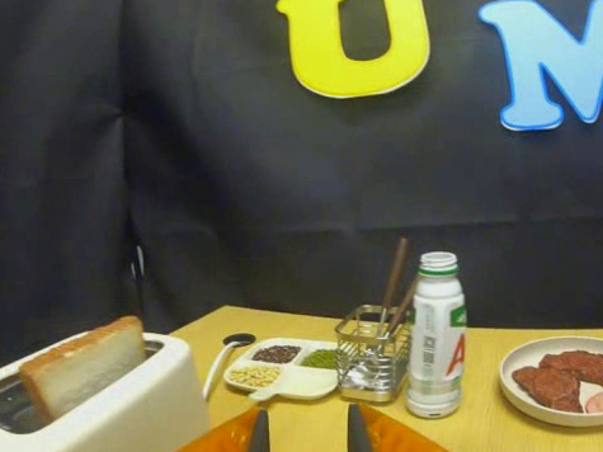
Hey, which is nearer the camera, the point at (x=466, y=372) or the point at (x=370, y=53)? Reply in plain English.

The point at (x=466, y=372) is in front.

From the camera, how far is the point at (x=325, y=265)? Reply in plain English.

81.0cm or so.

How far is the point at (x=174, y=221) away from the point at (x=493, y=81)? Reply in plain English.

Just about 75.7cm.

